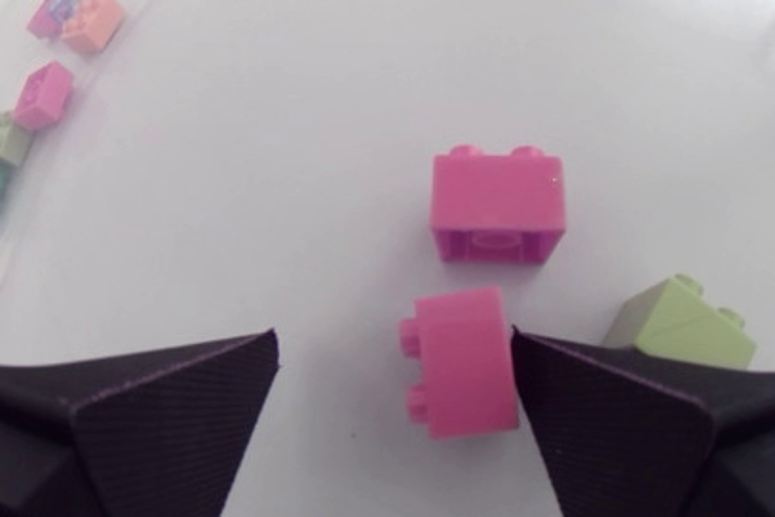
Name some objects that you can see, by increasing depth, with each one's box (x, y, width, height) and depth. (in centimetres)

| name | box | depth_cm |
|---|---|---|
| light green toy brick | [602, 274, 154, 95] | 8.0 |
| pink toy brick | [399, 287, 120, 152] | 8.9 |
| pink toy brick | [429, 146, 137, 118] | 9.6 |
| pink toy brick | [13, 61, 59, 70] | 16.8 |

